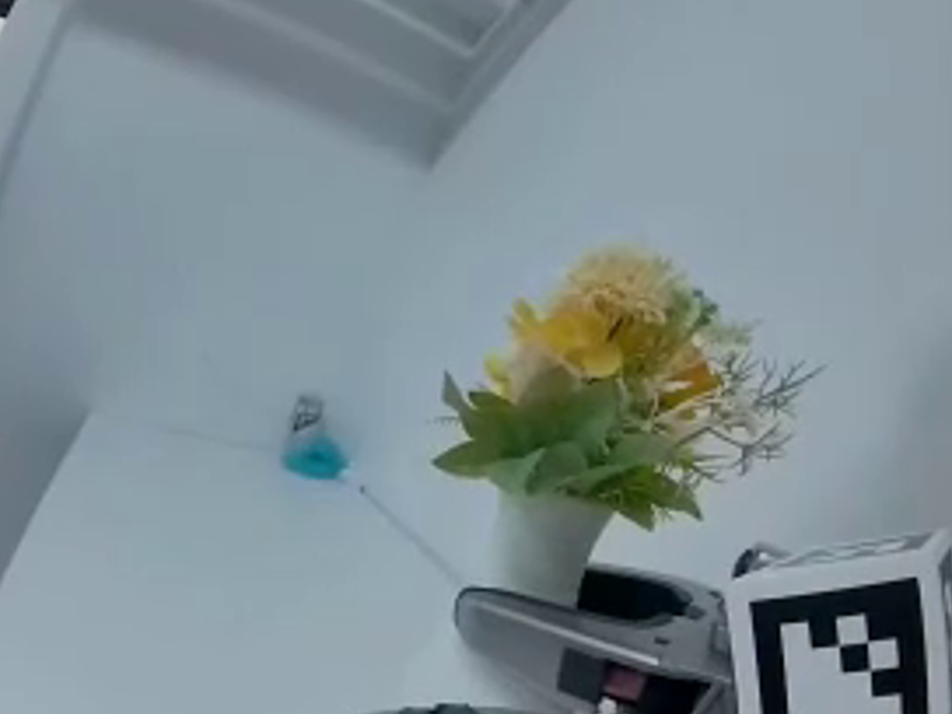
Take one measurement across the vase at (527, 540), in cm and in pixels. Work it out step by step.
Real size ≈ 4.1 cm
Edge pixels: (495, 530), (585, 558)
Size in the image = √((585 − 495)² + (558 − 530)²) = 94 px
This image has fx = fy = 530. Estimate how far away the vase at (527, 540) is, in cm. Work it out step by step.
Distance = focal length × real size ÷ size in the image = 530 × 4.1 ÷ 94 = 23.1 cm
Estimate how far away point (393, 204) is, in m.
1.14
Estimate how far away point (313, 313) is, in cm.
112.7
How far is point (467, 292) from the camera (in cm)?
92.4
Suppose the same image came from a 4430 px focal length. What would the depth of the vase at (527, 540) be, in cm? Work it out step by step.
Distance = focal length × real size ÷ size in the image = 4430 × 4.1 ÷ 94 = 193.2 cm
